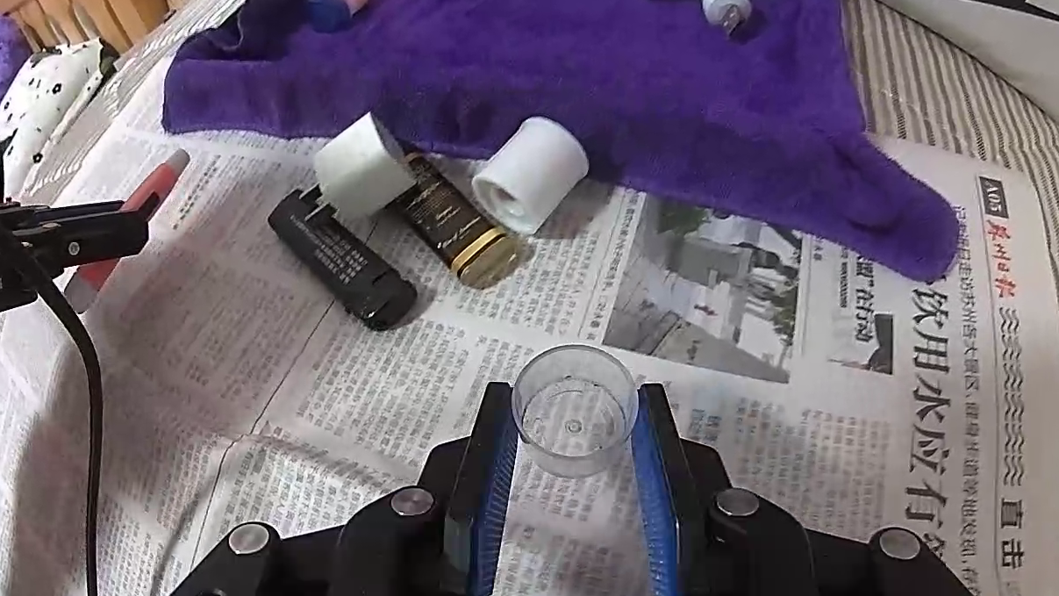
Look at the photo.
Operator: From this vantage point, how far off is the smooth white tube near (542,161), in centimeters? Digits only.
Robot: 17.9
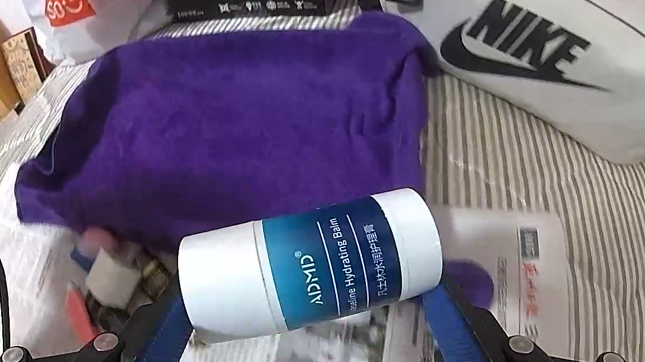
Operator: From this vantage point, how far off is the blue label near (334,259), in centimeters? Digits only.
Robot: 9.1
